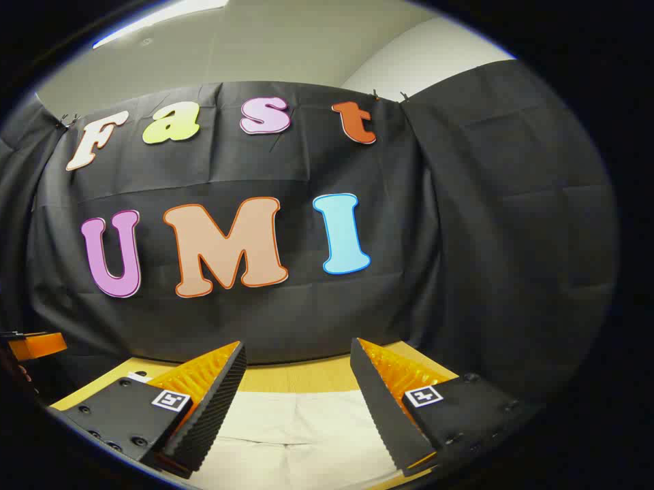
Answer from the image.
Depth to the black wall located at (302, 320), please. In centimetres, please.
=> 59.0 cm.
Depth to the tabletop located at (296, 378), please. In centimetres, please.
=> 51.2 cm.
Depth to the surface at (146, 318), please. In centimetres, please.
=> 44.7 cm.
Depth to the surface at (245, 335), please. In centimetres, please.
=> 55.1 cm.
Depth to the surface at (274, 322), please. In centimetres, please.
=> 57.0 cm.
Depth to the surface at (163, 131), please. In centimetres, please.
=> 43.4 cm.
